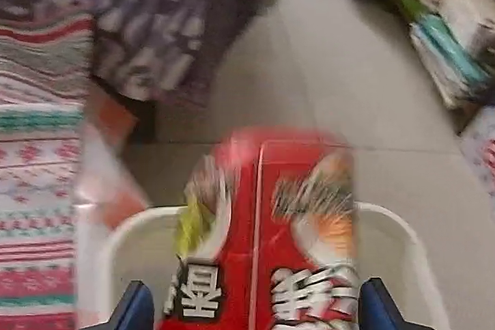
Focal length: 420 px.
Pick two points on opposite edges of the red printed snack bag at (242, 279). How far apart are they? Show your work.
Real size: about 4.9 cm
Edges: (177, 272), (356, 292)
Apparent size = sqrt((356 - 177)^2 + (292 - 272)^2) = 180 px
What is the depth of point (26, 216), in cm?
24.1
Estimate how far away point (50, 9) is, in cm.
37.1
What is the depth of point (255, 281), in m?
0.109
